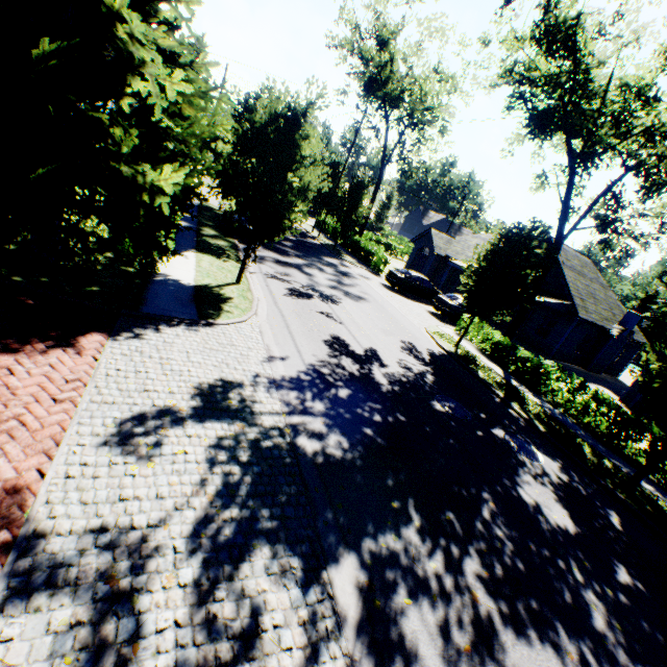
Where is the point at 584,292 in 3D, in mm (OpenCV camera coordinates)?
(18589, -3053, 24734)

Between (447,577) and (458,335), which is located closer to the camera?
(447,577)

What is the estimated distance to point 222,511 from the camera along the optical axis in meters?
4.31

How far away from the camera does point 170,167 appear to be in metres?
6.16

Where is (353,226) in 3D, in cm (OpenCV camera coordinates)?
(176, -923, 2881)

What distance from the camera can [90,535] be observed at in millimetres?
3562

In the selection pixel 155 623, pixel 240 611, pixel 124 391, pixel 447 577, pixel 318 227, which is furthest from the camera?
pixel 318 227

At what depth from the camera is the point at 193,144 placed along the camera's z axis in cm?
795

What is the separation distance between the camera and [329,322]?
12625mm

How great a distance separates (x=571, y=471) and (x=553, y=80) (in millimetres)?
14880

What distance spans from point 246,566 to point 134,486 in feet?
5.63

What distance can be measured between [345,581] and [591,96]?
54.7 feet

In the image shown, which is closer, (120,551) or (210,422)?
(120,551)

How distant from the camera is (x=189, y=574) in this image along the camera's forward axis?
11.7 ft

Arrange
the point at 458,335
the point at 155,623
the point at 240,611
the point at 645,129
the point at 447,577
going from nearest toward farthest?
the point at 155,623, the point at 240,611, the point at 447,577, the point at 645,129, the point at 458,335

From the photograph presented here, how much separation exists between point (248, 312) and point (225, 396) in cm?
434

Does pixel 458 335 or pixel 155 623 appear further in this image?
pixel 458 335

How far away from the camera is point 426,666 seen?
3.70 m

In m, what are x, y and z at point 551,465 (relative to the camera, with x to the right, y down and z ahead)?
(6.09, 3.68, 9.30)

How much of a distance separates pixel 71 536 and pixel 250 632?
2109 mm

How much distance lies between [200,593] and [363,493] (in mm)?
2862

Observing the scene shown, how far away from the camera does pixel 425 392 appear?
33.9 ft

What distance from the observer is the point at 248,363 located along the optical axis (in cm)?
778
